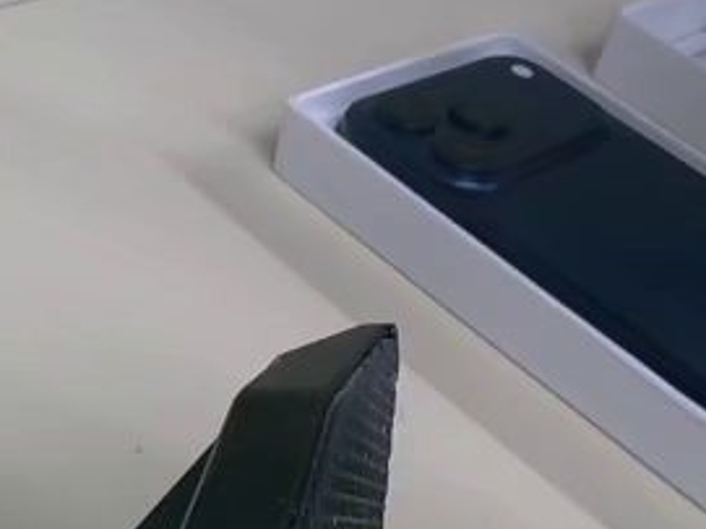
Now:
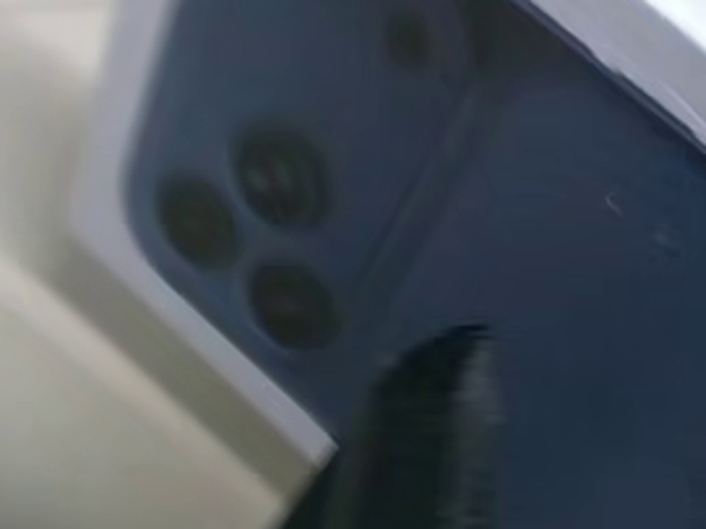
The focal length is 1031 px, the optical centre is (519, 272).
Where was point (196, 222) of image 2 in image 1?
moved
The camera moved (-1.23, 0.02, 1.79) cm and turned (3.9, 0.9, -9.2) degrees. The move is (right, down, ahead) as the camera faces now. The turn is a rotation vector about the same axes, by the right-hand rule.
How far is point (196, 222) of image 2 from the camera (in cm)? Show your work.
In image 1: it moved, so can't triangulate
Estimated depth ≈ 15.5 cm
